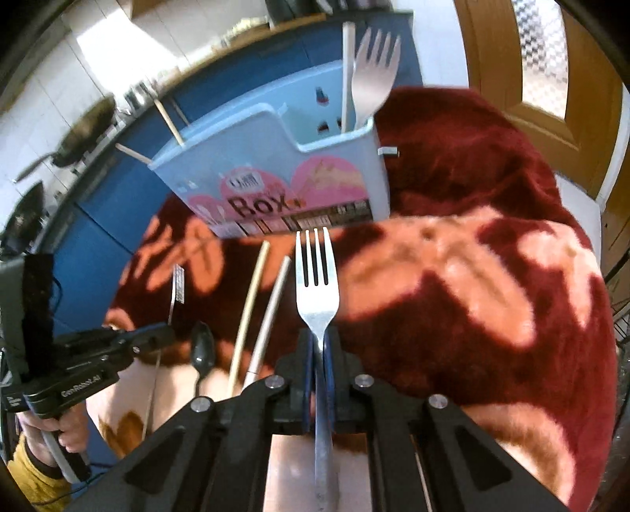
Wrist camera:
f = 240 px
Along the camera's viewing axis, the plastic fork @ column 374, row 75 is 11.0 centimeters out.
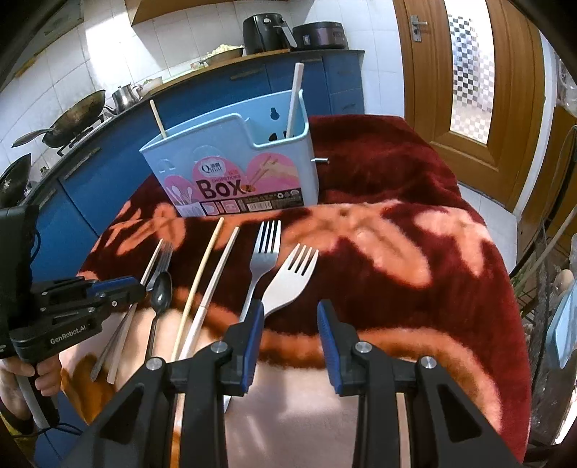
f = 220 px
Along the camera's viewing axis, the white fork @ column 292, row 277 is 16.6 centimeters out.
